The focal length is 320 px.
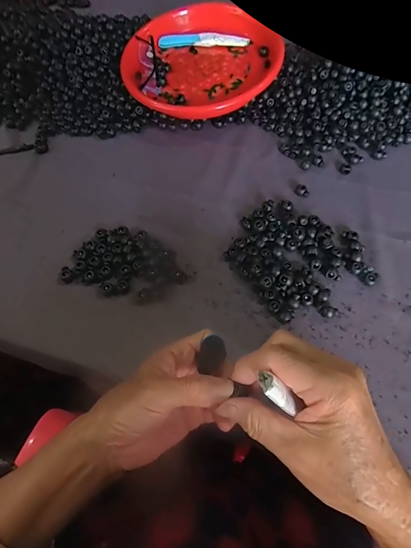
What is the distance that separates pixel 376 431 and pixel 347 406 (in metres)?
0.024

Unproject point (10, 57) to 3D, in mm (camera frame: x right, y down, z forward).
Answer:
(-350, -390, 584)

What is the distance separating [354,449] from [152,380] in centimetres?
13.6

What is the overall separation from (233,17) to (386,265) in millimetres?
467

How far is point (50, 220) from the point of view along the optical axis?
0.452 metres

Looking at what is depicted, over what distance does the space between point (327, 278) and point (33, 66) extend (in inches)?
24.73

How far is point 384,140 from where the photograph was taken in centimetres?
49.6

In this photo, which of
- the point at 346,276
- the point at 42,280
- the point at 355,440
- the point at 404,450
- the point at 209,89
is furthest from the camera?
the point at 209,89

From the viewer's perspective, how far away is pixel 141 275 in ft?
1.292

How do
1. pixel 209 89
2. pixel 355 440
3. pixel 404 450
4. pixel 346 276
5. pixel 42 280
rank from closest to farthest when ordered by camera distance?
1. pixel 355 440
2. pixel 404 450
3. pixel 346 276
4. pixel 42 280
5. pixel 209 89

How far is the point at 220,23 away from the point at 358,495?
65.7 cm

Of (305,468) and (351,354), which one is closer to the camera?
(305,468)

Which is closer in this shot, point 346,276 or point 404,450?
point 404,450

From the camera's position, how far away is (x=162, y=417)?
0.786 feet

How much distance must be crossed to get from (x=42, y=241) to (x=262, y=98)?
41.3cm

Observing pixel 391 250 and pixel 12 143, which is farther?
pixel 12 143

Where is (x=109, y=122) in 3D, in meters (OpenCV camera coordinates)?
(-0.158, -0.251, 0.538)

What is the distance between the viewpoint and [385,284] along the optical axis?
15.19 inches

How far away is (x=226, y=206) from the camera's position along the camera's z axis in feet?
1.473

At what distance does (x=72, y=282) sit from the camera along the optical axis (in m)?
0.400

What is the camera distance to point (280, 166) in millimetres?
481

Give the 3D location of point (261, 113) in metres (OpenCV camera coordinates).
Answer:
(0.092, -0.267, 0.538)

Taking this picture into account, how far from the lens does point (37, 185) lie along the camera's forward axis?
480 millimetres
